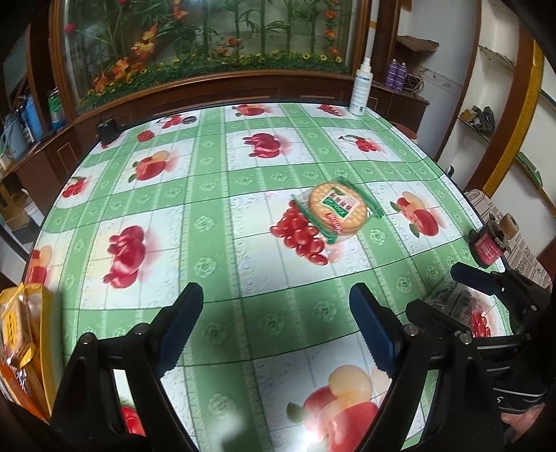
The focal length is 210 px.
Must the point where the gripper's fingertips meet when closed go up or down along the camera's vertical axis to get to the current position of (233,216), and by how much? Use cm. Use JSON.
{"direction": "up", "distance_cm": 5.0}

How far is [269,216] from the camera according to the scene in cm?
25.2

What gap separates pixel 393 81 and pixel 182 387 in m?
1.619

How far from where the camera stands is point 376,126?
46.6cm

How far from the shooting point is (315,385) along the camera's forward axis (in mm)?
141

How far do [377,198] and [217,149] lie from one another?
276mm

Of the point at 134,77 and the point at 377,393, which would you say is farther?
the point at 134,77

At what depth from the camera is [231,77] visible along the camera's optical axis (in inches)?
35.51

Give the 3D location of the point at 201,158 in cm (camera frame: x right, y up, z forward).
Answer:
(-12.4, 12.0, 32.9)

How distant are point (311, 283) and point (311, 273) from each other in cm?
1.0

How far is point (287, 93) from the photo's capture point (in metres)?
1.055

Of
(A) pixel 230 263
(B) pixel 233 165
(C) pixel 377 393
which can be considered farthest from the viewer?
(B) pixel 233 165

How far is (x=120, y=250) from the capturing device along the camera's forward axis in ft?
0.697

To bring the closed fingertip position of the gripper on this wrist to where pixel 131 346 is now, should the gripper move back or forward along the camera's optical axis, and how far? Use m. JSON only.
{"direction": "back", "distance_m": 0.073}

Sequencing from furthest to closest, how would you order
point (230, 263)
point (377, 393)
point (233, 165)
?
point (233, 165)
point (230, 263)
point (377, 393)

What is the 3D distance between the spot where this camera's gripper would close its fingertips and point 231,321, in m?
0.076

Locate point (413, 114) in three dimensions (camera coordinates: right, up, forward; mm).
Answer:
(994, 829, 1136)

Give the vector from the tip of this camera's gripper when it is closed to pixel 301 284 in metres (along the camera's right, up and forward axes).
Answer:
(0.025, -0.017, 0.070)

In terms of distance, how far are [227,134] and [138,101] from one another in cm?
92.0

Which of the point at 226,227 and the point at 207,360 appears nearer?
the point at 207,360

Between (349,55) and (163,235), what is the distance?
4.712ft

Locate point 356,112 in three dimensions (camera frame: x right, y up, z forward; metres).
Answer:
(0.222, 0.323, 0.494)

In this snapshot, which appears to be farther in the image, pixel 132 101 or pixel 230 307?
pixel 132 101

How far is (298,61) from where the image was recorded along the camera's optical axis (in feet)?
3.142

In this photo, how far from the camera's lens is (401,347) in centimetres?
6.2

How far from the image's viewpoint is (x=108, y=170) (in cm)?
31.8

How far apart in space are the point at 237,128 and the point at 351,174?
0.247m
